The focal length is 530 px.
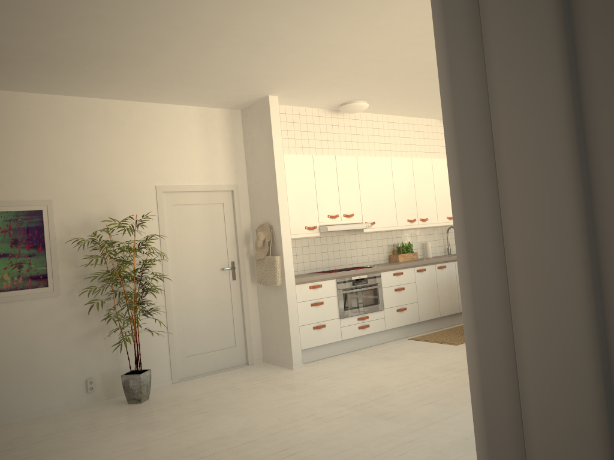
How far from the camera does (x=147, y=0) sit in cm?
332

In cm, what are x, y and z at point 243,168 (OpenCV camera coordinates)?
(-73, -66, 608)

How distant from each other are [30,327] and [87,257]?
776 mm

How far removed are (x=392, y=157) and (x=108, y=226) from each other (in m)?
3.70

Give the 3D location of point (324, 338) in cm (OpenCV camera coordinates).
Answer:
(19, 124, 587)

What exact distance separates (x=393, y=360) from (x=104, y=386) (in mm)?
2852

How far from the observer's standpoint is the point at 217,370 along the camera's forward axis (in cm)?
573

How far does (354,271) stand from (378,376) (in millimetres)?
1490

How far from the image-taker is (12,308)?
4.63 m

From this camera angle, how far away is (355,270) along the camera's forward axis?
20.4 feet

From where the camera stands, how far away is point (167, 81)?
4.88 meters

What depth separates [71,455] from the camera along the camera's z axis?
3.64 metres

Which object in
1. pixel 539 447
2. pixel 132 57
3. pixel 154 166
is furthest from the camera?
pixel 154 166

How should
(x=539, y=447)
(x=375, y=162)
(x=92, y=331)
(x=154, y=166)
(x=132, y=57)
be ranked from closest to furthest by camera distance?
1. (x=539, y=447)
2. (x=132, y=57)
3. (x=92, y=331)
4. (x=154, y=166)
5. (x=375, y=162)

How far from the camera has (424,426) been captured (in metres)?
3.57

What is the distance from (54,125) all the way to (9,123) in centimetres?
37

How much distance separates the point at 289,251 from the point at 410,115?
2872 mm

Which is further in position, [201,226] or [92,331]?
[201,226]

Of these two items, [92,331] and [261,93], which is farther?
[261,93]

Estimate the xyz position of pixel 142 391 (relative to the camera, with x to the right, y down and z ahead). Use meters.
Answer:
(-1.48, 1.49, 4.78)

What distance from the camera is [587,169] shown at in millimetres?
434

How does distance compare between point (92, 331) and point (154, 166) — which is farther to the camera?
point (154, 166)

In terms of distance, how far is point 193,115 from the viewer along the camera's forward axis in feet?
19.0
